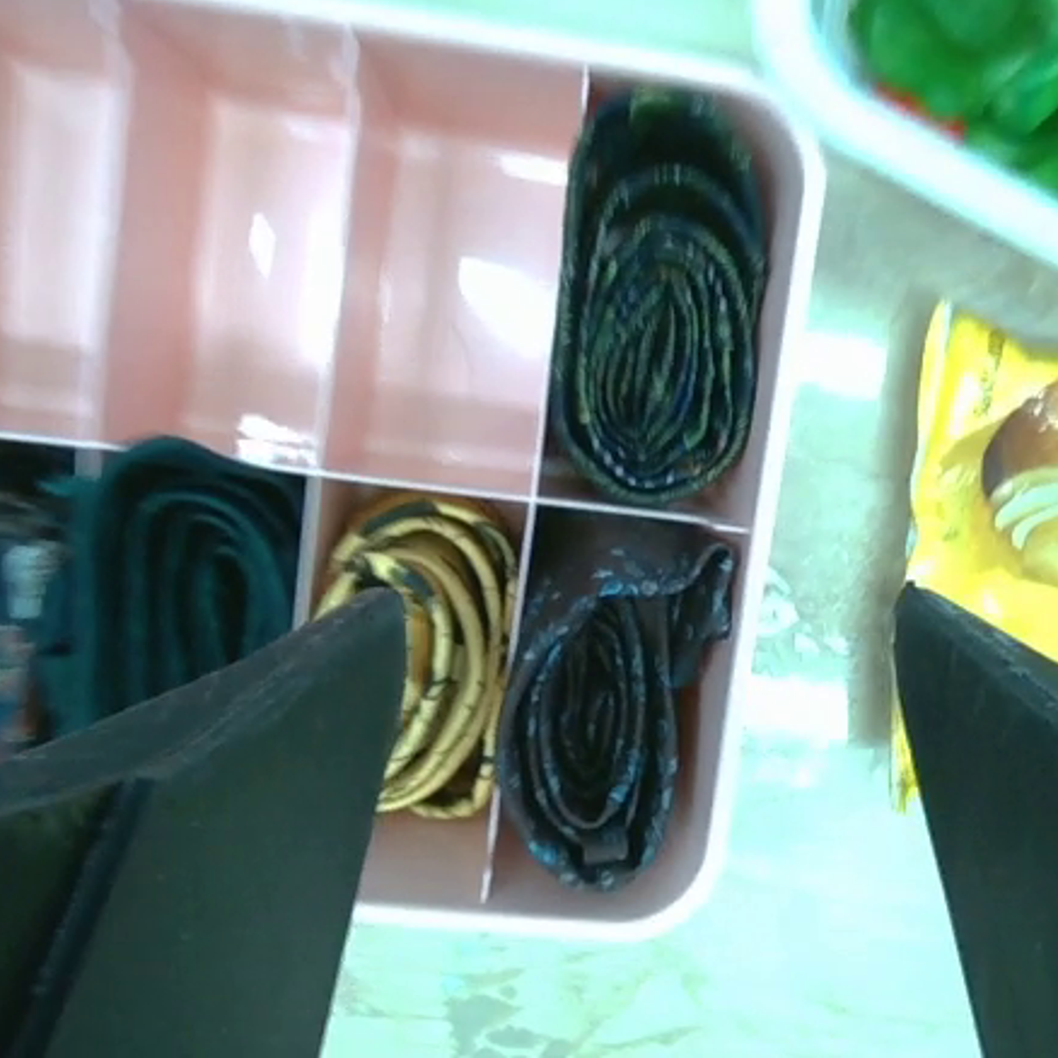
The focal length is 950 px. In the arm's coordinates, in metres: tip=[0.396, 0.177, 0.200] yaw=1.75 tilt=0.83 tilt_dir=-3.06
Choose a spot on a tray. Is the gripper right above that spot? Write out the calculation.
Tray: at (218, 211)
Spot straight below the gripper: (605, 533)
Offset right in the picture: about -0.123 m
Offset up in the picture: about 0.102 m
Picture right, in the arm's axes = (cos(yaw), sin(yaw)) = (cos(1.75), sin(1.75)) = (-0.178, 0.984)
Picture up, in the arm's axes = (-sin(yaw), cos(yaw)) = (-0.984, -0.178)
Move = offset right * picture right + offset up * picture up = -0.123 * (-0.178, 0.984) + 0.102 * (-0.984, -0.178) = (-0.078, -0.139) m
Goal = tip + move = (0.396, 0.177) + (-0.078, -0.139) = (0.318, 0.038) m
Distance to move = sqrt((-0.078)^2 + (-0.139)^2) = 0.159 m
Lined up (within 0.02 m)? 0.159 >= 0.02, so no
